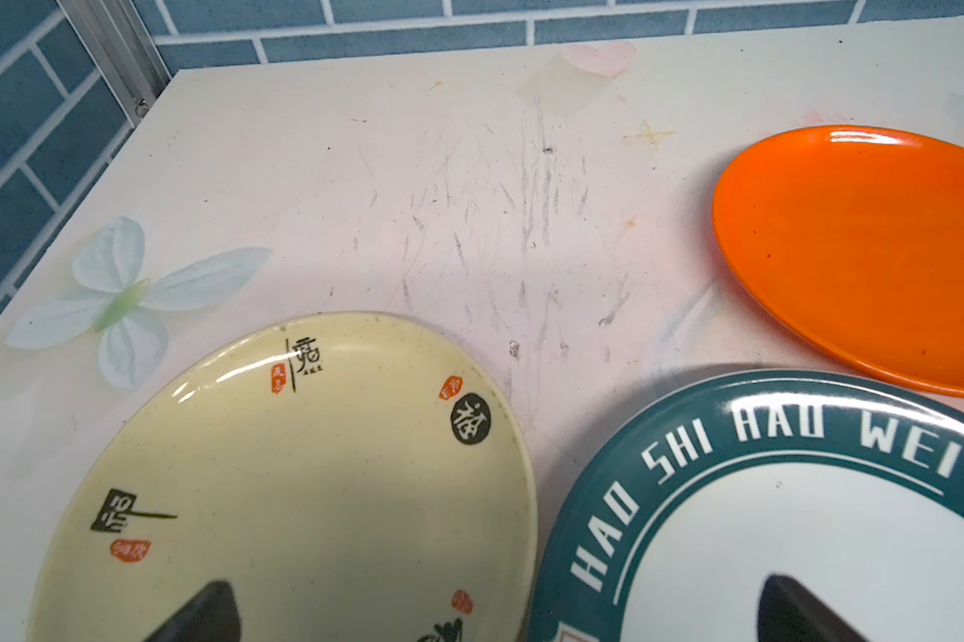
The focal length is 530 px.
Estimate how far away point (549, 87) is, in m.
0.35
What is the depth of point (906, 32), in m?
0.38
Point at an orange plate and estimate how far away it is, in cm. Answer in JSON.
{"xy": [900, 247], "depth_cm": 24.2}
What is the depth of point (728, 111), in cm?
32.5
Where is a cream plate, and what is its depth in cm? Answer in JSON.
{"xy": [319, 473], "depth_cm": 19.2}
